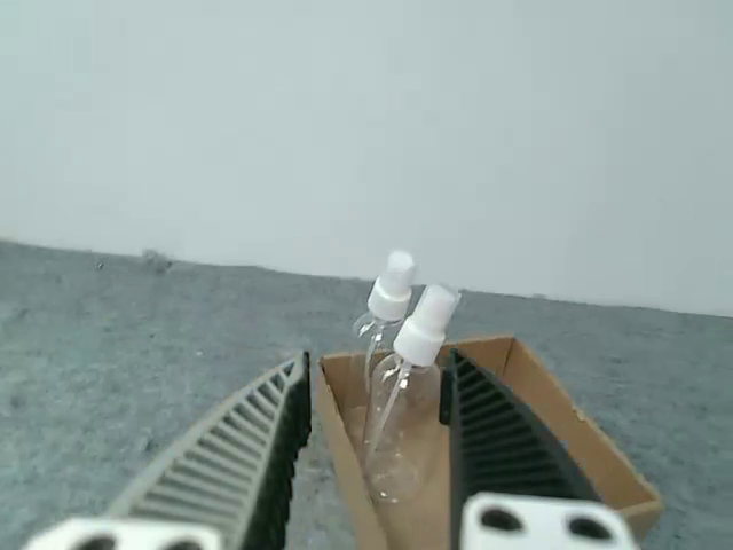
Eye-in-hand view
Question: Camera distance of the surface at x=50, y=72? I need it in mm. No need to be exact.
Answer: 507mm

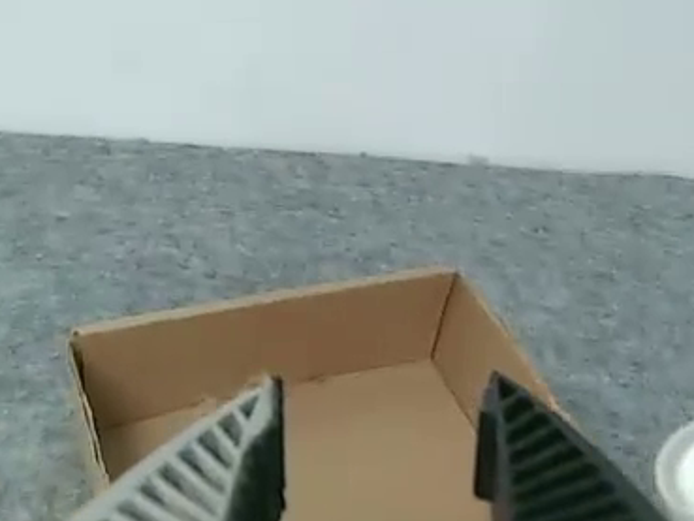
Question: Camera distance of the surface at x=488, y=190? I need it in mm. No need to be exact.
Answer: 549mm

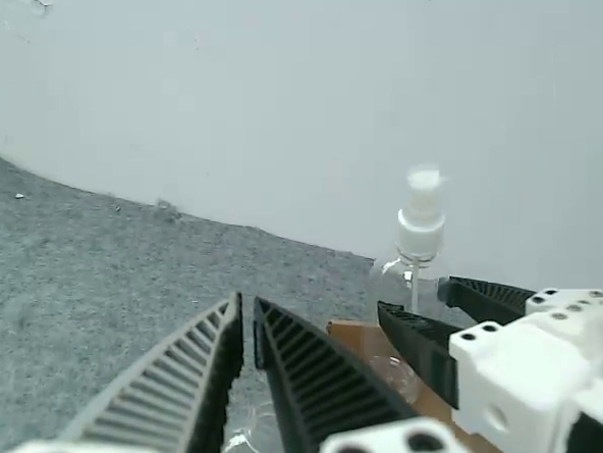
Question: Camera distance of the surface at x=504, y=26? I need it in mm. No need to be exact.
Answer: 427mm

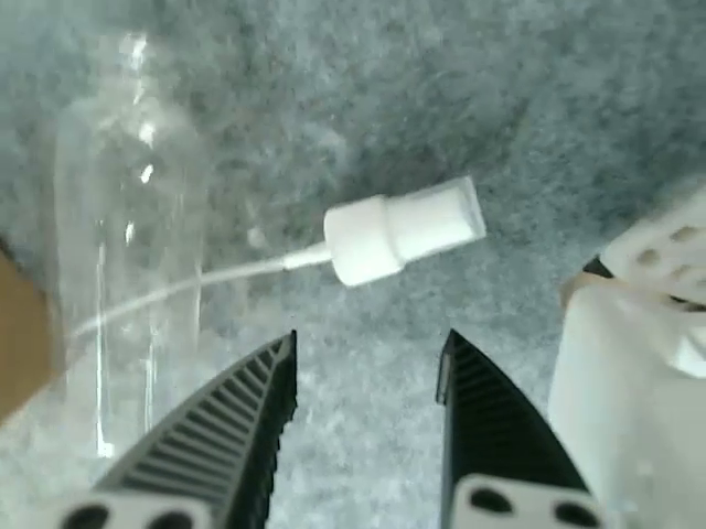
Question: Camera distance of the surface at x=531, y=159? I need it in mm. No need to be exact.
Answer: 140mm

